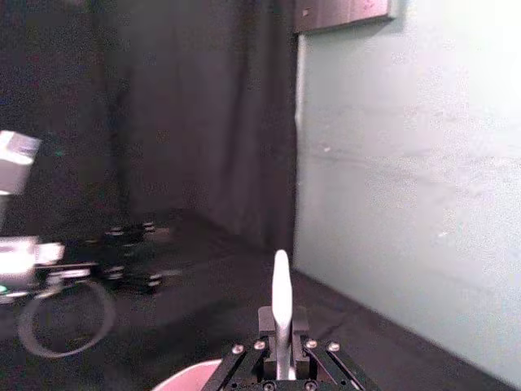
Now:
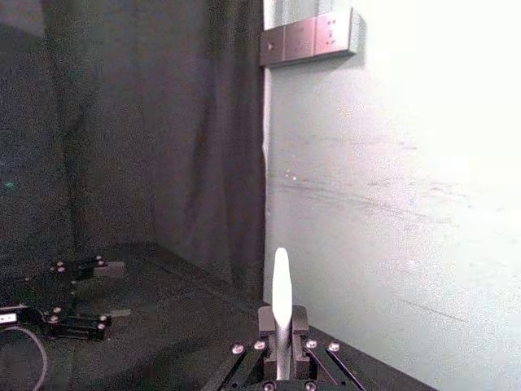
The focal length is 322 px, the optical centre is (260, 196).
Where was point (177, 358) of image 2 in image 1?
[216, 313]
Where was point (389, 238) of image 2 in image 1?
[420, 210]
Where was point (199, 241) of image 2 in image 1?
[233, 208]
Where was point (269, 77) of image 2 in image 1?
[304, 45]
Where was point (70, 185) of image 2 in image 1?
[115, 155]
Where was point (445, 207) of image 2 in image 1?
[481, 181]
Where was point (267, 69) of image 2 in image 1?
[301, 36]
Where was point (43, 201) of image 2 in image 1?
[93, 170]
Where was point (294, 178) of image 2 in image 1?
[326, 149]
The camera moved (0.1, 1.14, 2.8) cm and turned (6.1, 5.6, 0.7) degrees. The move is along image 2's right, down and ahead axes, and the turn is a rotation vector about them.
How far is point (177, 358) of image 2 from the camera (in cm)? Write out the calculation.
Same point in image 1: (216, 313)
Lens distortion: small
With the camera's turn undone = (216, 313) rotated by (-6.1, -5.6, -0.7) degrees = (182, 357)
Parallax in x = 182 - 177 = 5 px, too small to triangulate
Depth: about 41.5 cm
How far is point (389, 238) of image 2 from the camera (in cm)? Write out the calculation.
Same point in image 1: (420, 210)
Lens distortion: small
With the camera's turn undone = (420, 210) rotated by (-6.1, -5.6, -0.7) degrees = (384, 242)
Parallax in x = 384 - 389 = -5 px, too small to triangulate
Depth: about 70.6 cm
